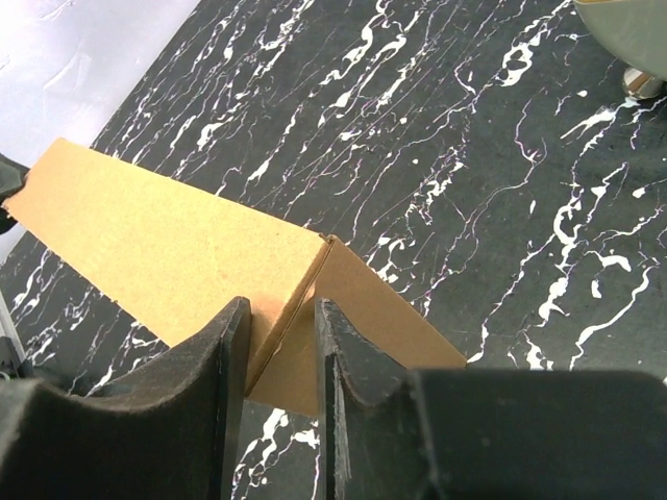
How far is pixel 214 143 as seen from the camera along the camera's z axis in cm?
52.9

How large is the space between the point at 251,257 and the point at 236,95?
44.3 centimetres

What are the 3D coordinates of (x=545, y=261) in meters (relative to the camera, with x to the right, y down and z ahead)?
(0.135, 0.008, 0.296)

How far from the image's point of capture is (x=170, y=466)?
5.8 cm

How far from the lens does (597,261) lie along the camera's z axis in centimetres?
28.2

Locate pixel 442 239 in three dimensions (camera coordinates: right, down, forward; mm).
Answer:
(79, -8, 337)

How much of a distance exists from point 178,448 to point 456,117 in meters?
0.366

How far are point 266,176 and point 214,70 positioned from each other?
0.242m

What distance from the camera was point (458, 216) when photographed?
339 millimetres

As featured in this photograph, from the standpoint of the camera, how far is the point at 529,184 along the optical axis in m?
0.324

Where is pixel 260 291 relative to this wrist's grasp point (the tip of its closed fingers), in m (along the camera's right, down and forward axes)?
(-0.008, -0.005, 0.006)

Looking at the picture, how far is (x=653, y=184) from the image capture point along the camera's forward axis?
11.26 inches

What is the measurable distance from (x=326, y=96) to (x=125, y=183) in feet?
0.939

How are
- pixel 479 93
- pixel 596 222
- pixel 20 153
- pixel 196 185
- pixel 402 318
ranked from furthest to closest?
pixel 20 153
pixel 196 185
pixel 479 93
pixel 596 222
pixel 402 318

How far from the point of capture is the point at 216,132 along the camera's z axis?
0.536 metres

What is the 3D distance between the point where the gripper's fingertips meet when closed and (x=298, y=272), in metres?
0.013

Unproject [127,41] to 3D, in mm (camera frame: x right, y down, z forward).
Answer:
(-332, -337, 707)

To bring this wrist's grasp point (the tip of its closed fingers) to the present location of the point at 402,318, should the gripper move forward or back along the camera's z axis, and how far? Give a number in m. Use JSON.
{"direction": "forward", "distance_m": 0.045}

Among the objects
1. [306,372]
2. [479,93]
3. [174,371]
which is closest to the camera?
[174,371]

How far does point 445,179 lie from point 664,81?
0.145 m

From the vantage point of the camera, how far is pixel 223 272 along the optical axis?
16.6 cm

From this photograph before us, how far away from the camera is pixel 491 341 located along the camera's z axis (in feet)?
0.952

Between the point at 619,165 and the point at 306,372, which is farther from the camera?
the point at 619,165

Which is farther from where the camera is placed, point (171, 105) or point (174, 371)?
point (171, 105)

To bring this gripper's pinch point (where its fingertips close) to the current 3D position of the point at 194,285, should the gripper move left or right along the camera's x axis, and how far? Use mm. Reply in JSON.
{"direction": "left", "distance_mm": 36}

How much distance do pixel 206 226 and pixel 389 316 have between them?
0.083 m

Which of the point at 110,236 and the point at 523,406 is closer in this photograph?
the point at 523,406
